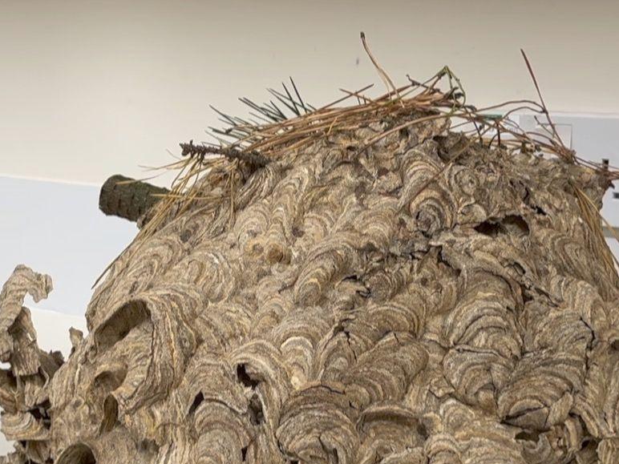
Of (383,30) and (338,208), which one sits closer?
(338,208)

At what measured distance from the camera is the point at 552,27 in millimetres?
1287

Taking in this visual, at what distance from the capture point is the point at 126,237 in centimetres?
163

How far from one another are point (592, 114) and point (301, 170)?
484 millimetres

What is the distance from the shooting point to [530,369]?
794 millimetres

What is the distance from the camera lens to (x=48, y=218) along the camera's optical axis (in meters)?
1.72

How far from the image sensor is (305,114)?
104cm

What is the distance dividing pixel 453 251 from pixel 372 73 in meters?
0.62

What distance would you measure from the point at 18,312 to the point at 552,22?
0.69m

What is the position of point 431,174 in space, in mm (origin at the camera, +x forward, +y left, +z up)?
(868, -91, 43)

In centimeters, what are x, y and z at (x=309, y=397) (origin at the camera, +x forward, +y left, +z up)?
(75, 0, -11)

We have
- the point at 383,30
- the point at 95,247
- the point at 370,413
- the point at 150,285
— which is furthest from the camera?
the point at 95,247

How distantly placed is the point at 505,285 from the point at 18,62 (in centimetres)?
112

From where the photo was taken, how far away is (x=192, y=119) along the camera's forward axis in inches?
62.2

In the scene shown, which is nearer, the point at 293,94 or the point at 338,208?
the point at 338,208

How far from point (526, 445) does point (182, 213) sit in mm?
388

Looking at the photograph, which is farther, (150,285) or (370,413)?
(150,285)

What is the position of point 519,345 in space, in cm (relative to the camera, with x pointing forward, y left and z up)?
(81, -15, -8)

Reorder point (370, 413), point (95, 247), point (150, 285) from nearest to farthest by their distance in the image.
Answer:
point (370, 413), point (150, 285), point (95, 247)

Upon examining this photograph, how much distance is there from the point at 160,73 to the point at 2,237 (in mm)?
395

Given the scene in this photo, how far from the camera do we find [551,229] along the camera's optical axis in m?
0.90

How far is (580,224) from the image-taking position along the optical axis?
0.93 metres

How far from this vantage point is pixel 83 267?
167 centimetres
